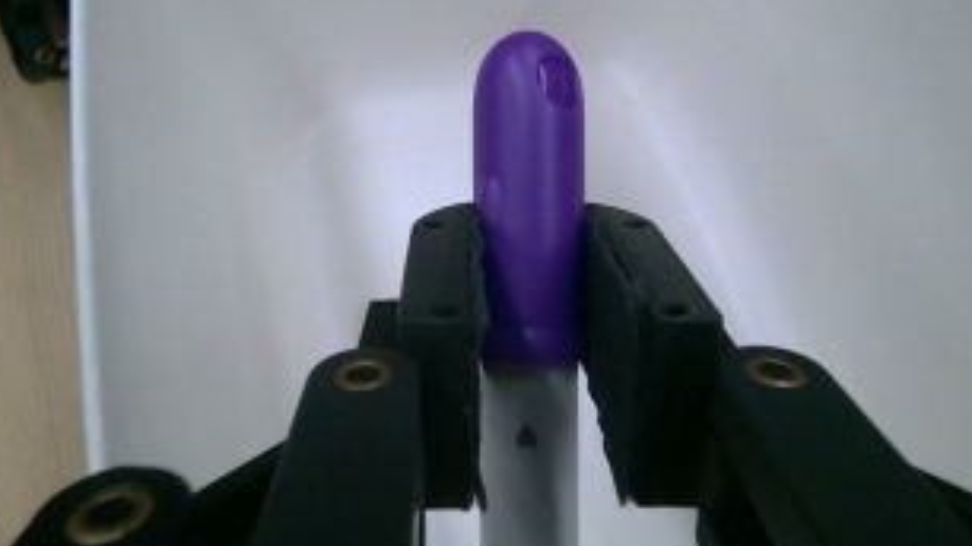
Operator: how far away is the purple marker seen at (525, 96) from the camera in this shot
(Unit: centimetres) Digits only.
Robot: 9.9
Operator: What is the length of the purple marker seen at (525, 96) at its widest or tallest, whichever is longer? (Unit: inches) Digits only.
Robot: 1.9
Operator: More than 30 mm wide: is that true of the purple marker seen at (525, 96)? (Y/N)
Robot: N
